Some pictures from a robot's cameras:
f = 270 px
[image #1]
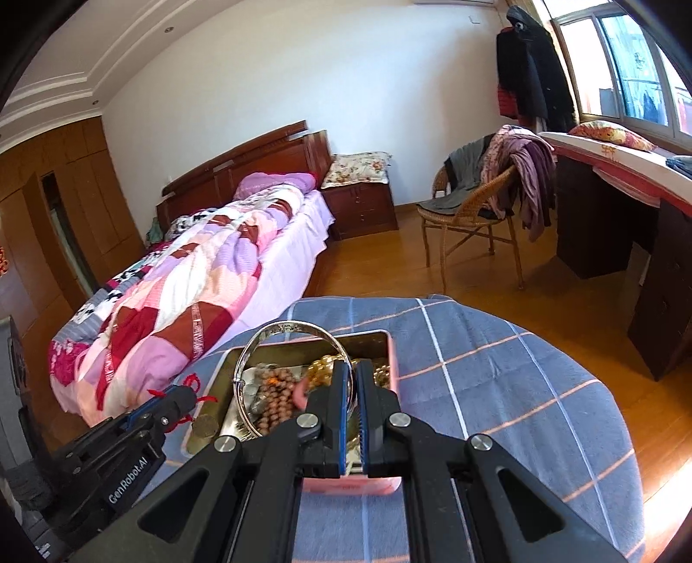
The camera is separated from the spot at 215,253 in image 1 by 2.8 feet.
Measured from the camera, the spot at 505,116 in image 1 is 4.8 feet away.
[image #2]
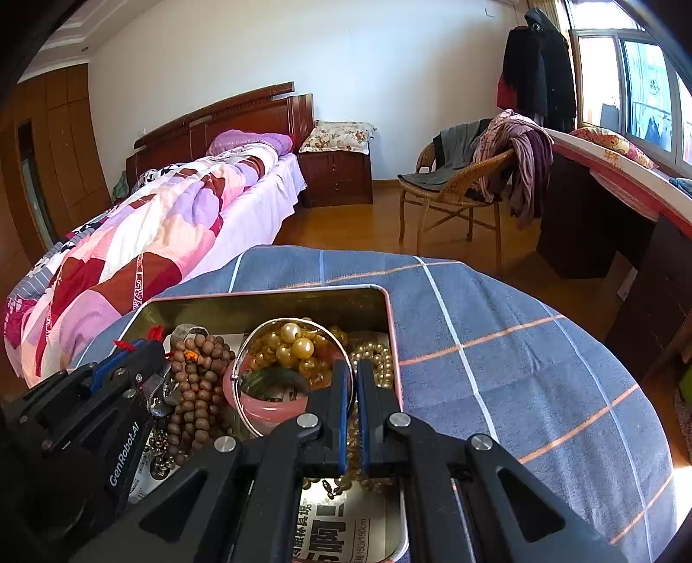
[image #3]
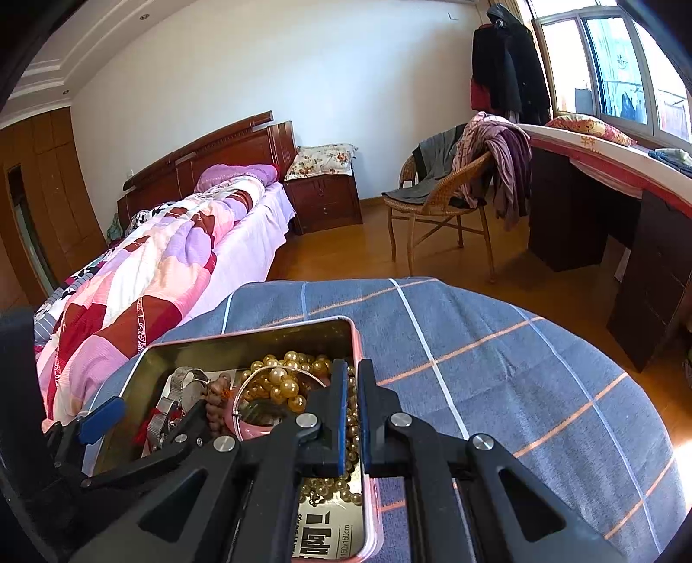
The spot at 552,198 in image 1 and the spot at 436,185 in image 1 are 2.1 feet apart.
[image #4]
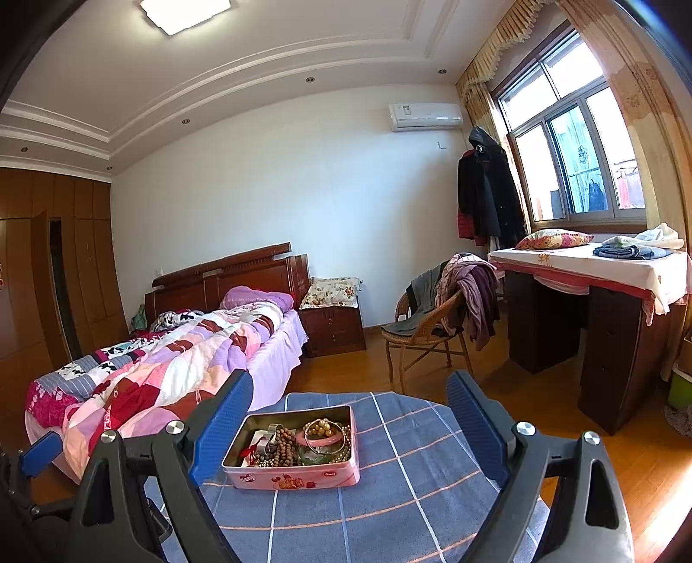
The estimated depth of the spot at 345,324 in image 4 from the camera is 7.4 feet.
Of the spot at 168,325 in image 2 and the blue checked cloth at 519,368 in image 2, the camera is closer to the blue checked cloth at 519,368 in image 2.
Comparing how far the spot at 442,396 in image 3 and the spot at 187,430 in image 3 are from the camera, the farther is the spot at 442,396 in image 3.
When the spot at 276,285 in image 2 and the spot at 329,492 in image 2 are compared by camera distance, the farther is the spot at 276,285 in image 2.
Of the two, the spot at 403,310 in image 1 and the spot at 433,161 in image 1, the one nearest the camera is the spot at 403,310 in image 1.
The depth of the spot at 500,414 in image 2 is 0.4 feet.
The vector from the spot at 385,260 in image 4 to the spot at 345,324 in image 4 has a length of 2.5 feet.
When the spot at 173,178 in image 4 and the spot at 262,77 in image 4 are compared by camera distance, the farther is the spot at 173,178 in image 4.
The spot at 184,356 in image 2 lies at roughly 0.4 feet from the camera.
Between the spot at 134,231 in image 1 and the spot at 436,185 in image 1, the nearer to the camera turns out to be the spot at 436,185 in image 1.
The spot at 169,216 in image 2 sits 2.0 feet from the camera.
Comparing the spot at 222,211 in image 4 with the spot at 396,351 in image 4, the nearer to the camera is the spot at 396,351 in image 4.
